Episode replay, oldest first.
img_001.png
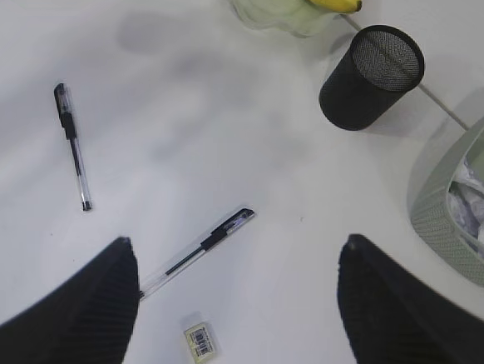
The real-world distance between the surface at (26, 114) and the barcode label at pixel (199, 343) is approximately 0.313 m.
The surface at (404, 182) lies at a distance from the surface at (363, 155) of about 0.059 m.
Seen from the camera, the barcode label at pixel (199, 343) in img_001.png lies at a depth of 0.408 m.
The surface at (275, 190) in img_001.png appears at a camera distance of 0.477 m.
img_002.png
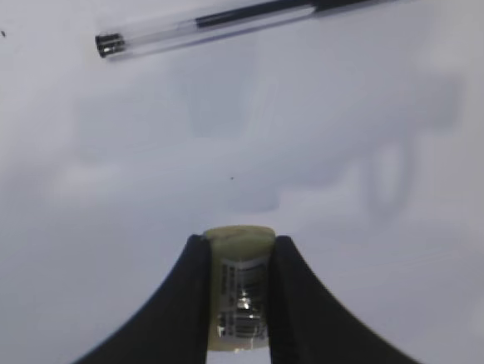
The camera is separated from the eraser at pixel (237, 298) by 0.106 m.
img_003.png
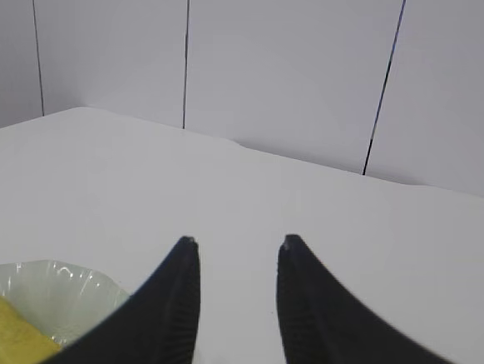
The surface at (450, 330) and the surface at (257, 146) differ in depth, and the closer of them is the surface at (450, 330).
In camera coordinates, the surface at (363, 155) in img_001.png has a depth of 0.506 m.
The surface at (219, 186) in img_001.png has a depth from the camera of 0.468 m.
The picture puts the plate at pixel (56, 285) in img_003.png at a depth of 0.370 m.
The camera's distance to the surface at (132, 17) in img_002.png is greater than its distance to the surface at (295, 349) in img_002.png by 0.083 m.
